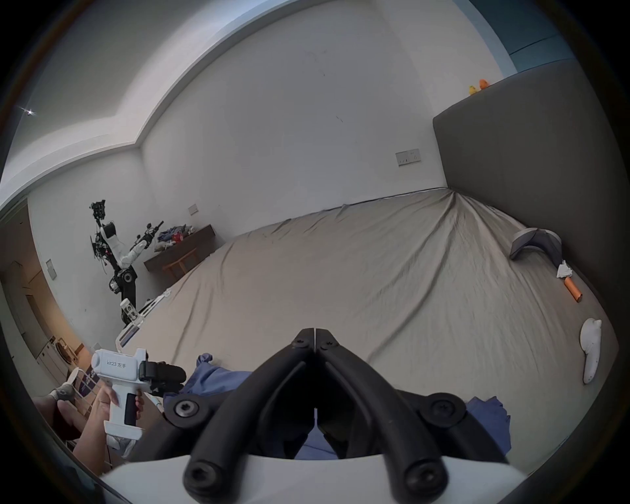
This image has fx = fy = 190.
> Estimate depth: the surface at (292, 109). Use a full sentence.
The surface at (292, 109) appears at a camera distance of 113.6 centimeters.
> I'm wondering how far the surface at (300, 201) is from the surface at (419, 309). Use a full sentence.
In the real scene, the surface at (419, 309) and the surface at (300, 201) are separated by 130.9 centimeters, point to point.
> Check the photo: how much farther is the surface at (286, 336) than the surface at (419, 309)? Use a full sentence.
Taking the surface at (419, 309) as the reference, the surface at (286, 336) is farther away by 7.1 centimeters.
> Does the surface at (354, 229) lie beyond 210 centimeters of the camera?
no
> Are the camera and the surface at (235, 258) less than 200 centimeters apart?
yes
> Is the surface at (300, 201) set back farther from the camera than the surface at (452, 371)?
yes
